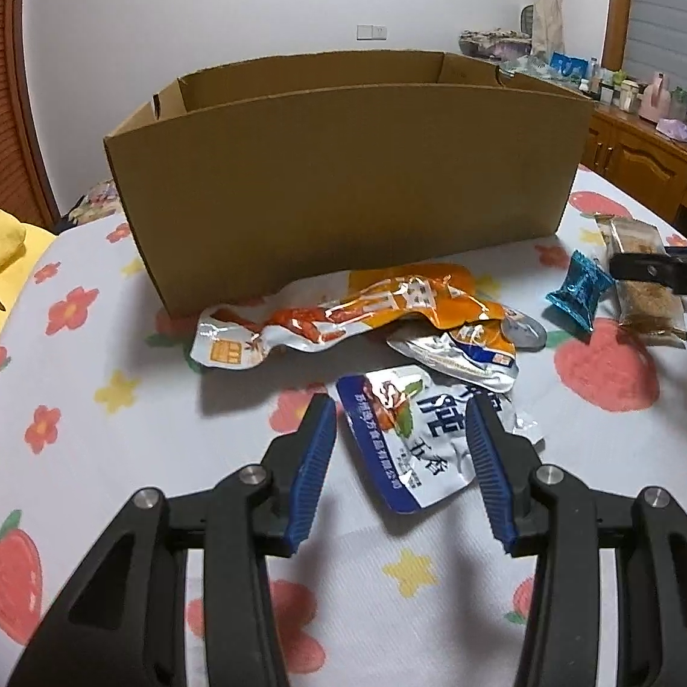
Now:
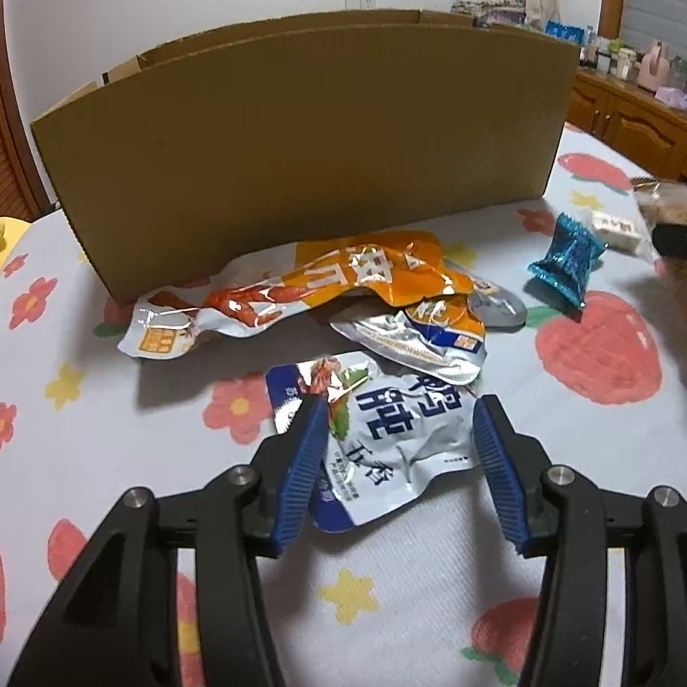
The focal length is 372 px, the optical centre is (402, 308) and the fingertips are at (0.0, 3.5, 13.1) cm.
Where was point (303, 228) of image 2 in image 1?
[349, 257]
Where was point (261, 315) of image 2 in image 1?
[324, 333]
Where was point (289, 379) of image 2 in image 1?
[356, 388]
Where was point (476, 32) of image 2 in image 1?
[502, 91]
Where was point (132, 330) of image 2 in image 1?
[199, 342]
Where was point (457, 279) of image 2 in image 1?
[491, 307]
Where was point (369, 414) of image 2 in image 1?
[429, 416]
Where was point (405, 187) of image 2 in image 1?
[441, 226]
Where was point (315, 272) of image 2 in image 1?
[370, 298]
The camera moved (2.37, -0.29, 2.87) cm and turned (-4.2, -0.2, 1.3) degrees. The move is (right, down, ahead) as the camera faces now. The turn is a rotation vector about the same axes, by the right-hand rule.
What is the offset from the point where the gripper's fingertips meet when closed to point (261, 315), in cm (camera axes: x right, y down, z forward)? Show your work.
Match in image 1: (324, 333)
Lens distortion: too large to triangulate
Estimated depth ≈ 15.4 cm
Right of the camera ≈ -6.1 cm
Down from the camera ≈ 0.3 cm
From the fingertips = (right, down, depth) − fingertips = (-6.1, 0.3, 15.4) − (0.0, 3.5, 13.1) = (-6.1, -3.2, 2.3) cm
If I closed now, would that point be between the fingertips? no
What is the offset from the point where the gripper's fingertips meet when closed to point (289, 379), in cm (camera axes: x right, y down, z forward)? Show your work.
Match in image 1: (356, 388)
Lens distortion: small
Without the rotation = (356, 388) rotated by (4.2, 0.2, -1.3) degrees = (359, 361)
Parallax in x = 359 − 289 = 70 px
Pixels from centre = 359 − 402 = -43 px
Depth = (focal length × move right − pixels from centre × move ahead) / parallax = (372 × 2.37 − (-43) × 2.87) / 70 = (881.64 − (-123.41)) / 70 = 1005.05 / 70 = 14.4 cm
Right of the camera ≈ -4.5 cm
Down from the camera ≈ 2.9 cm
From the fingertips = (right, down, depth) − fingertips = (-4.5, 2.9, 14.4) − (0.0, 3.5, 13.1) = (-4.5, -0.6, 1.3) cm
If I closed now, would that point be between the fingertips? maybe
